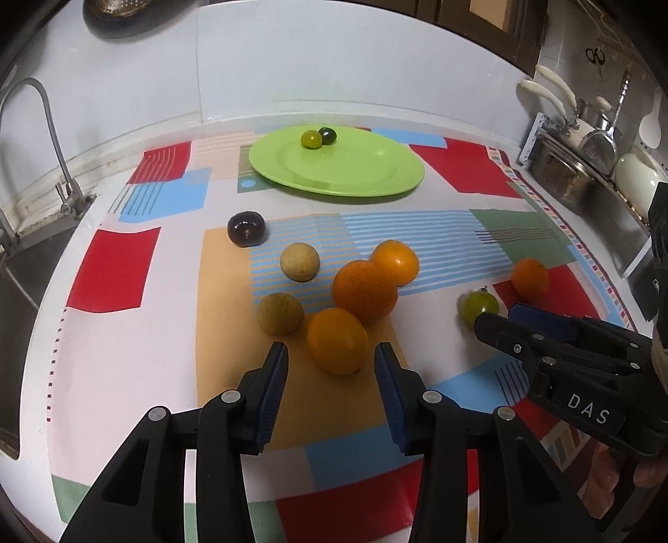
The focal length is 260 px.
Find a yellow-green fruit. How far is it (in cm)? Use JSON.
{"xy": [279, 312], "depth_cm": 14.2}
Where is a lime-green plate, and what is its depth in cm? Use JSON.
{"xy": [365, 163], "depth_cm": 30.6}
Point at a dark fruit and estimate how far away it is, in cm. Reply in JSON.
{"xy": [246, 229], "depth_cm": 18.5}
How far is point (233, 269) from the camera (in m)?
0.18
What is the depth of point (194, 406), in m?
0.12
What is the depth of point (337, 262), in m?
0.20
